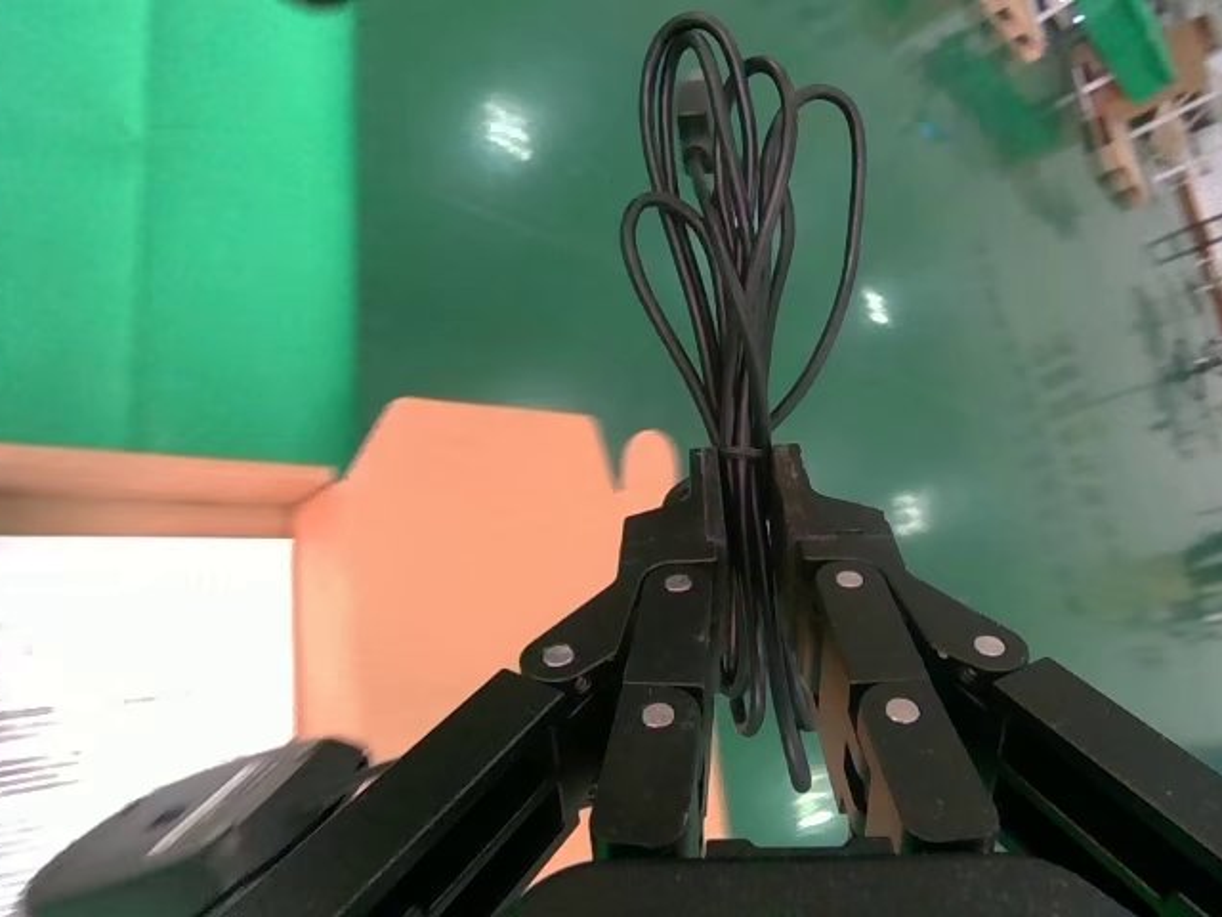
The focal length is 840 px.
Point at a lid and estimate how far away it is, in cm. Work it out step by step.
Location: (453, 554)
Edge pixels: (296, 726), (570, 412)
Size in pixels = √((570 − 296)² + (726 − 412)²) = 417 px
Physical size ≈ 22.1 cm
Depth = focal length × physical size / size in pixels = 840 × 22.1 / 417 = 44.5 cm
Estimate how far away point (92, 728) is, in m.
0.348
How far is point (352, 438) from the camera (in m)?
0.468
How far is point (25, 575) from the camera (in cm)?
34.4
